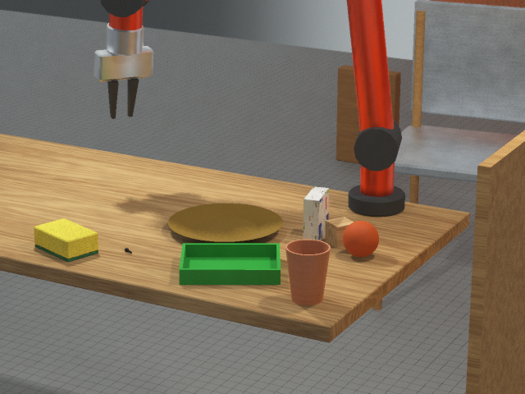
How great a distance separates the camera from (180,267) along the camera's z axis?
258.1 centimetres

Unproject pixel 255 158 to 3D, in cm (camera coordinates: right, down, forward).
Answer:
(-2.7, -15.3, 579.6)

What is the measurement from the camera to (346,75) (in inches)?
222.04

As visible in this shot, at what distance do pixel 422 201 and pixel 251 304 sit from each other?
287.6 centimetres

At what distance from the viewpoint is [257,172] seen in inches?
221.12

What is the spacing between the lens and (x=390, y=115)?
2.89 meters

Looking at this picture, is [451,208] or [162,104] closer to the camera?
[451,208]

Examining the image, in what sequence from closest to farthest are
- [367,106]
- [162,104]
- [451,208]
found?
[367,106], [451,208], [162,104]

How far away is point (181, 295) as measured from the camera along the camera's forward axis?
2.54 m

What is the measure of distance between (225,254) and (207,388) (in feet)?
4.06

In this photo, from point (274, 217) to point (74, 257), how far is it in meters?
0.41

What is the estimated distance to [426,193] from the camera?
17.689 ft

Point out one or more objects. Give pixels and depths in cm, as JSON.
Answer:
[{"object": "cup", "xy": [308, 270], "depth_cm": 246.3}, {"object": "plate", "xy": [225, 222], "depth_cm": 287.0}]

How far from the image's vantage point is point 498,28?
437.9 cm

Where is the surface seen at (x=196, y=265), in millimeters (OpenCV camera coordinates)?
(-119, 123, 2657)

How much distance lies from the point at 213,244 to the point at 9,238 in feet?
1.32

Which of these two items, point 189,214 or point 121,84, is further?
point 121,84

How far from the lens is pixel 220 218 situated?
2892 millimetres
